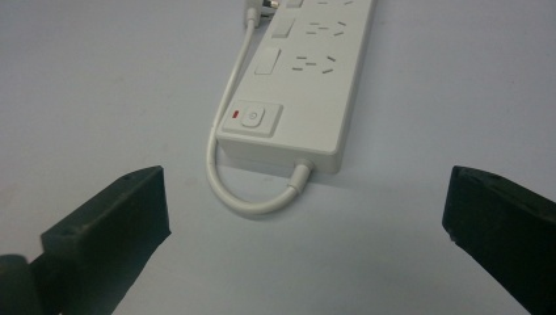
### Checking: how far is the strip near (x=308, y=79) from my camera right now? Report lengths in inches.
8.2 inches

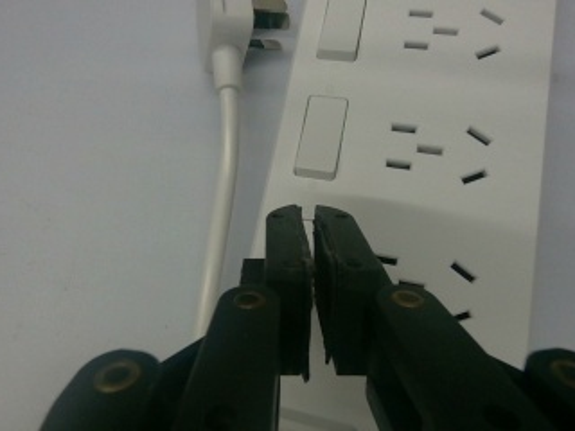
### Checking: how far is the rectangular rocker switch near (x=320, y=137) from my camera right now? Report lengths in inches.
5.2 inches

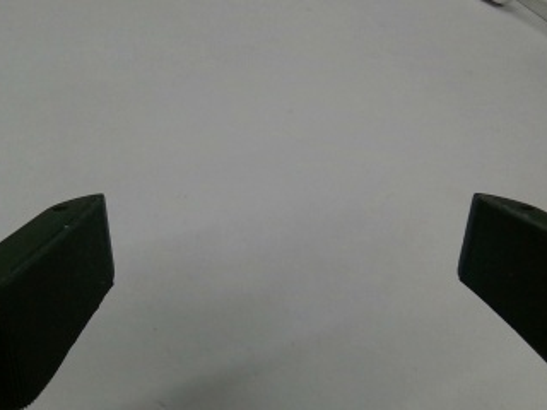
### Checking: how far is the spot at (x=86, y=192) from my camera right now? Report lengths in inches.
6.8 inches

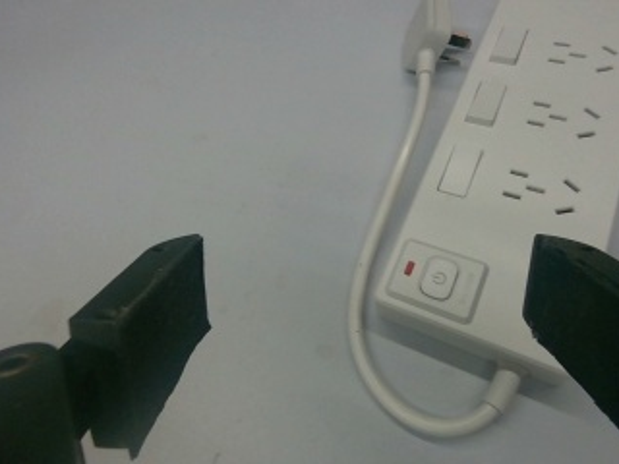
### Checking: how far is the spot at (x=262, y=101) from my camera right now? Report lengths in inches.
11.4 inches

